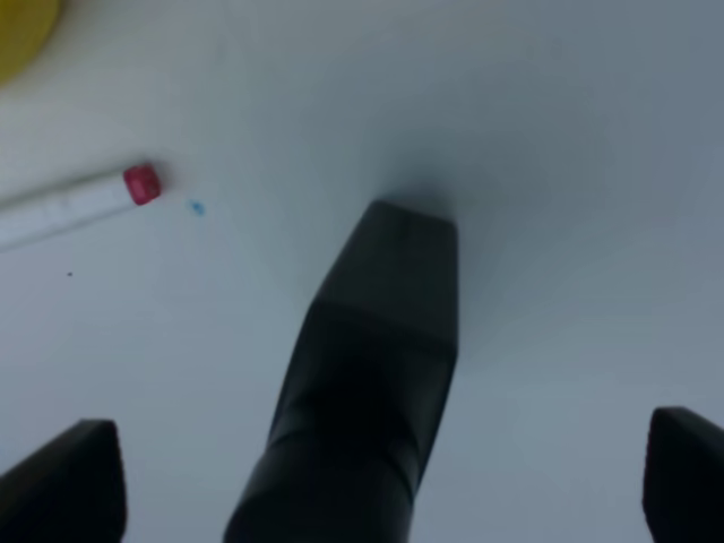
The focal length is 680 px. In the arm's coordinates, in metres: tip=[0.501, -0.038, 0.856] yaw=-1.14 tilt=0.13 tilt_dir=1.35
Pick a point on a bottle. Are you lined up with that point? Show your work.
Bottle: pixel (362, 385)
Where the gripper would land: (387, 447)
Error right in the image ≈ -0.006 m
Error up in the image ≈ 0.004 m
Image right, in the arm's axes = (cos(yaw), sin(yaw)) = (cos(-1.14), sin(-1.14)) = (0.418, -0.909)
Image up, in the arm's axes = (-sin(yaw), cos(yaw)) = (0.909, 0.418)
Move = error right × image right + error up × image up = -0.006 × (0.418, -0.909) + 0.004 × (0.909, 0.418) = (0.001, 0.007) m
Goal = tip + move = (0.501, -0.038) + (0.001, 0.007) = (0.502, -0.031) m
Distance to move = √(0.001² + 0.007²) = 0.007 m
Lined up (within 0.02 m)? 0.007 < 0.02, so yes
